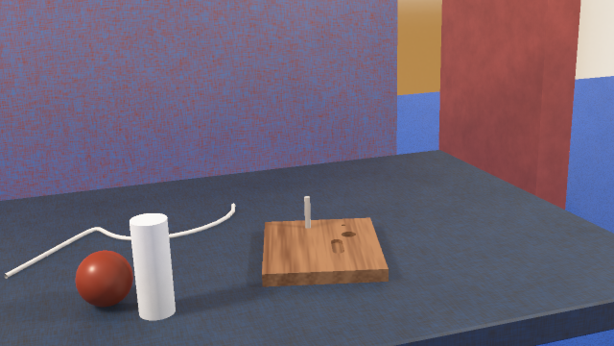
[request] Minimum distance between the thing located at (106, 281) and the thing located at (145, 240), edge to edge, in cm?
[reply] 1.1
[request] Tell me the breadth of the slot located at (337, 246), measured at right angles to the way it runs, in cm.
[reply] 1.2
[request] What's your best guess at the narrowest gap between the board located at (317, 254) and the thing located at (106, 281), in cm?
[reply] 11.4
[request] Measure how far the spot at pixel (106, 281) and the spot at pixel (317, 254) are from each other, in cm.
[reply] 20.1
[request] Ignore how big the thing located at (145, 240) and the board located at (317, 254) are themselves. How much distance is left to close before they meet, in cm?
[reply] 8.3
